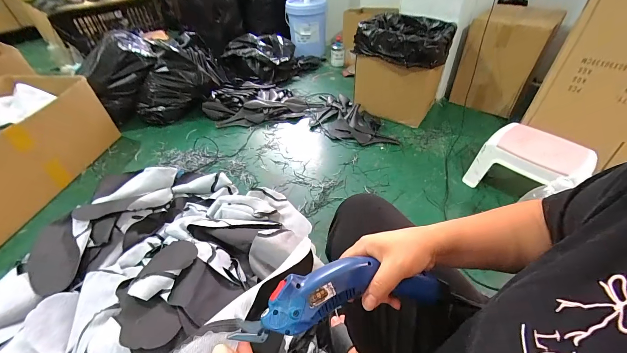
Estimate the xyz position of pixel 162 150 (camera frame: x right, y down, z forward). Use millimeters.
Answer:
(-721, -126, 1306)

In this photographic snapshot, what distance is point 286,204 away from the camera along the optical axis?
3.387 ft

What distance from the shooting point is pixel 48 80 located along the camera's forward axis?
112.1 centimetres

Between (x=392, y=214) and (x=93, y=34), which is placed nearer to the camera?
(x=392, y=214)

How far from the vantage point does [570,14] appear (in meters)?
1.363

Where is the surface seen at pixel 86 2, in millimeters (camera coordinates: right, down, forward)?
(-1281, -979, 1540)

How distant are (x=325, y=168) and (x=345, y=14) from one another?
3.984 ft

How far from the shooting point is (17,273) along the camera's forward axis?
2.413ft

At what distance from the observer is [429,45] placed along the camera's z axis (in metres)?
1.127

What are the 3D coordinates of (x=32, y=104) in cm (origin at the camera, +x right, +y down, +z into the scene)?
(-108.0, -27.5, 104.9)

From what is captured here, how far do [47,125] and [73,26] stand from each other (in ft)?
2.889

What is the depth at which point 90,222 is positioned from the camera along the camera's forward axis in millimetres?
847

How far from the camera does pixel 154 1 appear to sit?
2.040 meters

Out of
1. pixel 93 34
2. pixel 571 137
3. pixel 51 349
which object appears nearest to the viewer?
pixel 51 349

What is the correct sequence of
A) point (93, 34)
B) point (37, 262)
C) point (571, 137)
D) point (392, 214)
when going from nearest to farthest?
point (392, 214), point (37, 262), point (571, 137), point (93, 34)

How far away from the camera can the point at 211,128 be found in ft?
4.641

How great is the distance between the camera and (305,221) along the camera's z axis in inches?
38.46

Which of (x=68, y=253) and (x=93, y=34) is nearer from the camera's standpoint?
(x=68, y=253)

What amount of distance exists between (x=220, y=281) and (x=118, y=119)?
4.156 feet

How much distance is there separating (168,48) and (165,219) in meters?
0.821

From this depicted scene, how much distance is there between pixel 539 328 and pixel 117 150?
5.040 ft

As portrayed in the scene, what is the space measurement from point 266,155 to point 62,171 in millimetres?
821

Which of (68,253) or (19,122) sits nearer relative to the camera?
(68,253)
